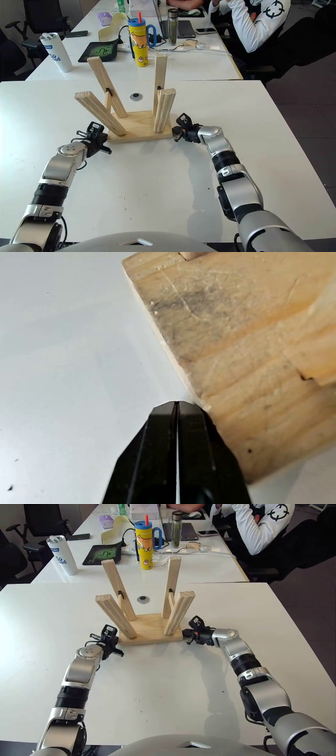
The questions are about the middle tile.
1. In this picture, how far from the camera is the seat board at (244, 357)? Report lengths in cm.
About 9 cm.
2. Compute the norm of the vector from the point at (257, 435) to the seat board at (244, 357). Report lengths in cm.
About 4 cm.
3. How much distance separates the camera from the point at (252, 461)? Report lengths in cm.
About 7 cm.
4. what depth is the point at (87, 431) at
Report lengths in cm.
About 10 cm.
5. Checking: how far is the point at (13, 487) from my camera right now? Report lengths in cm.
About 10 cm.
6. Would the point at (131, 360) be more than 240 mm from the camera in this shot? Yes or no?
No.
